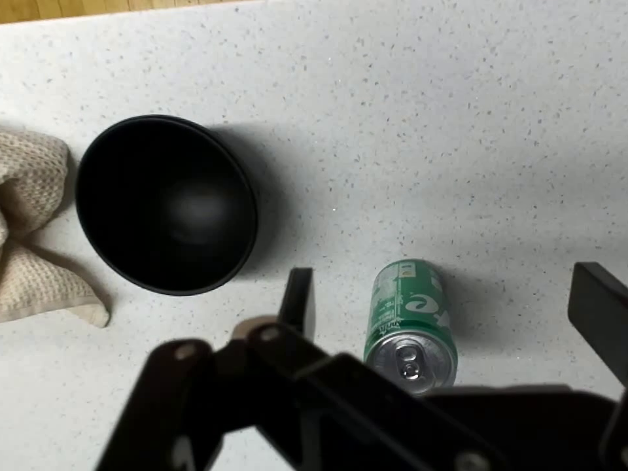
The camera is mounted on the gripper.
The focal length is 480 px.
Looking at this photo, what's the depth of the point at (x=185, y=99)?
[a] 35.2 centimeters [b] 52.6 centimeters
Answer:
a
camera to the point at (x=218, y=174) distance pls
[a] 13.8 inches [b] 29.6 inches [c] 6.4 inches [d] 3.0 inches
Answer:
a
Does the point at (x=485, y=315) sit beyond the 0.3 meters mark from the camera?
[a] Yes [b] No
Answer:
a
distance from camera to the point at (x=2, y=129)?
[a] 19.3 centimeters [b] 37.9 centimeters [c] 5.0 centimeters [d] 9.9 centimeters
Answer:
b
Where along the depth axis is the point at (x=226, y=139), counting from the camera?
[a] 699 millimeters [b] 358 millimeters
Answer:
b
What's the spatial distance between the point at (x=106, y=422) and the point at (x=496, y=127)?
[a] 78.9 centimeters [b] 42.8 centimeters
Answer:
b
